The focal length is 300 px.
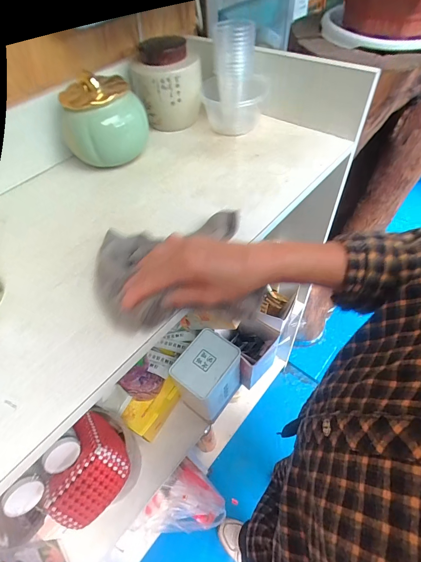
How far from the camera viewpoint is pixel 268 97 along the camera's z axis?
1.852 ft

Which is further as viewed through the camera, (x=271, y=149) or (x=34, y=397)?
(x=271, y=149)

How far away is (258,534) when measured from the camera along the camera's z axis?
410mm

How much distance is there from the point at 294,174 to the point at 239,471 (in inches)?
43.42

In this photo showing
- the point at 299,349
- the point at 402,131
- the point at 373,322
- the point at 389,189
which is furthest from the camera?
the point at 299,349

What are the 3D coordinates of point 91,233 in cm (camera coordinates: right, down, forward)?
(-16.5, -6.6, 42.1)

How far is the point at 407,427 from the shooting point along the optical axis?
180 millimetres

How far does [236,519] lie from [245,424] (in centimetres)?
29.9

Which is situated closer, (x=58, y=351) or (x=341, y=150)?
(x=58, y=351)

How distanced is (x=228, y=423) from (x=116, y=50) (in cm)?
113.7

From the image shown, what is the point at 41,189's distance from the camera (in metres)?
0.488

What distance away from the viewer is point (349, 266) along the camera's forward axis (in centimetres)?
29.8

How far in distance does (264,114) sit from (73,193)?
377mm

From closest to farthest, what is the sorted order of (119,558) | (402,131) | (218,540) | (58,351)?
1. (58,351)
2. (402,131)
3. (119,558)
4. (218,540)

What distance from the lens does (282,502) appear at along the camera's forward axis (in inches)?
11.49

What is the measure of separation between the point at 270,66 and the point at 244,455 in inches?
48.07

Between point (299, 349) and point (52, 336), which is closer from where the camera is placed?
point (52, 336)

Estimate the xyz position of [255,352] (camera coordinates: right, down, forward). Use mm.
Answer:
(101, 161, 683)

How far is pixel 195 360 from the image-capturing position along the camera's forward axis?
0.609 metres

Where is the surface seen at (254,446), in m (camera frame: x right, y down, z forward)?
(0.170, 0.645, 1.179)

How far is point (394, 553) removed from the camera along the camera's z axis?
15.6 cm

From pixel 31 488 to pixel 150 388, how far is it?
258mm

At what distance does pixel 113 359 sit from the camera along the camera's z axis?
1.002 ft
